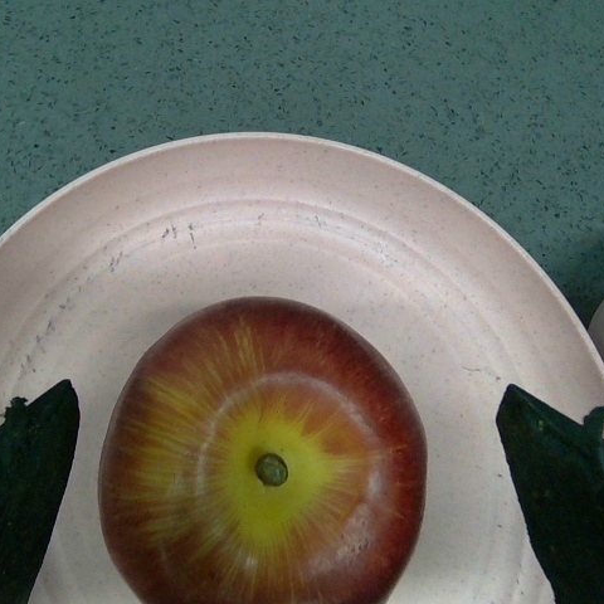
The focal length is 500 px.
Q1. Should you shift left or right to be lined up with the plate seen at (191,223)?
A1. left

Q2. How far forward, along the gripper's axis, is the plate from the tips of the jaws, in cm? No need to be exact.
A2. 10cm

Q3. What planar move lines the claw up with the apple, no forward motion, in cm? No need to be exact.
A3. 1cm left, then 1cm down

